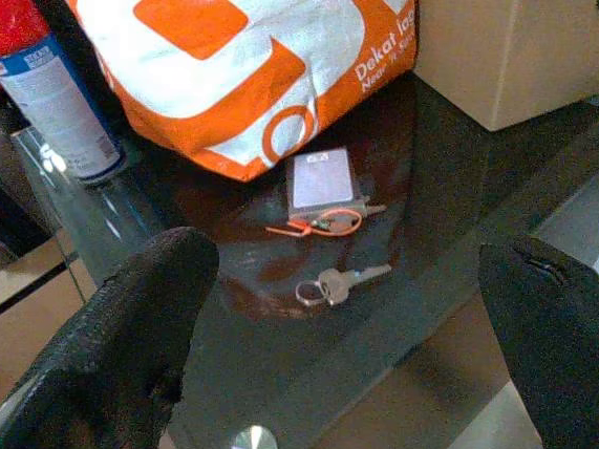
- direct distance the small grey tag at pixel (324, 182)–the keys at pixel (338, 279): 4 inches.
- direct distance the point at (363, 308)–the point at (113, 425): 10 inches.
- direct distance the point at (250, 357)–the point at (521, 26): 13 inches.
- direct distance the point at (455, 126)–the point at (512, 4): 5 inches.
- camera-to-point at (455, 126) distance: 17 inches.
